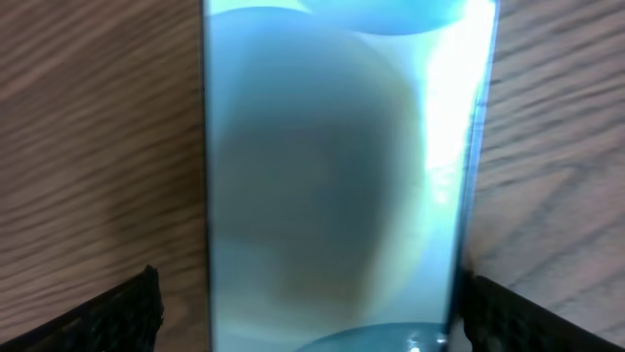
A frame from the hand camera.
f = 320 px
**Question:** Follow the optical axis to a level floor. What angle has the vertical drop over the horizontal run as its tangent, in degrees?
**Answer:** 75

